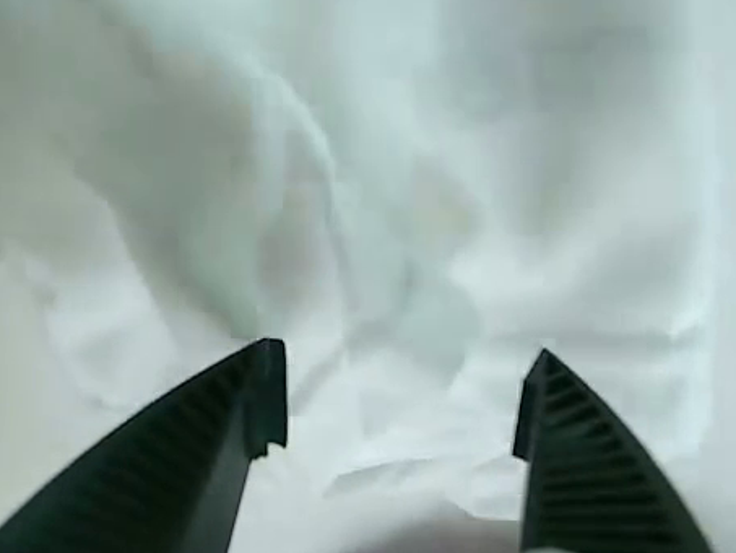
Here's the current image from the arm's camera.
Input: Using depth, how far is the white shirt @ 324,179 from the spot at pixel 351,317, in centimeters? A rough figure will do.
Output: Approx. 3 centimeters.
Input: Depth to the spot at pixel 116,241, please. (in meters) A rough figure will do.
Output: Approx. 0.16 meters.
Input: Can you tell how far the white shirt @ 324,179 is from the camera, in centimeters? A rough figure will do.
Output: Approx. 16 centimeters.
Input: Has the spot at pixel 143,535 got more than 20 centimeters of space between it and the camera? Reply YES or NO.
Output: NO.
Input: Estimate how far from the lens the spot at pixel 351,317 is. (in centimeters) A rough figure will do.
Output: Approx. 17 centimeters.
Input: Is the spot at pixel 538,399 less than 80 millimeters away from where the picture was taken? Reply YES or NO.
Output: NO.
